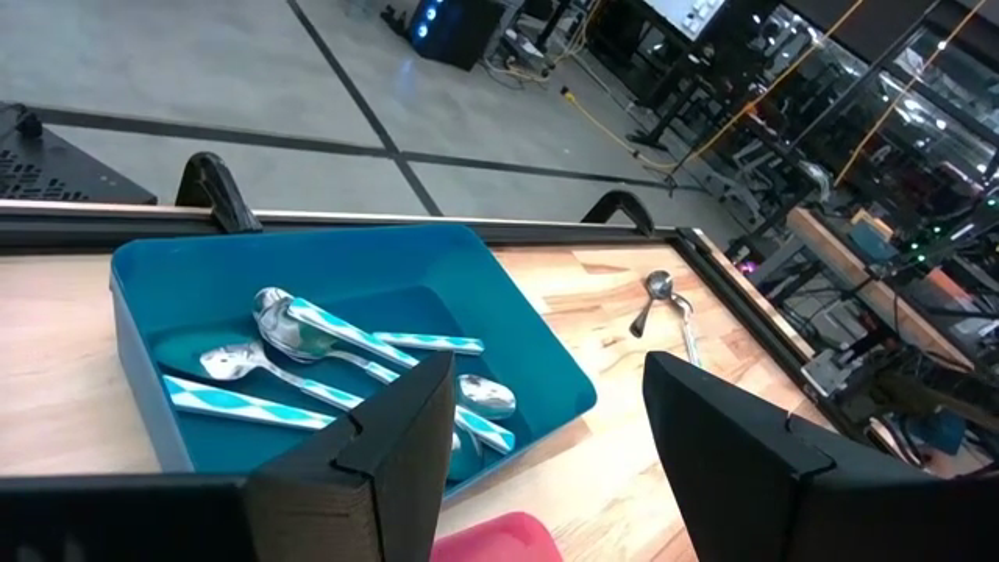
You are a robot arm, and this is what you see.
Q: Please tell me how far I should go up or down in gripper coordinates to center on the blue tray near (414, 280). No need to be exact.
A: Down by 86 mm.
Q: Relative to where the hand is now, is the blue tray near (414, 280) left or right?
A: Left.
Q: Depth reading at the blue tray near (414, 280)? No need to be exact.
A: 429 mm.
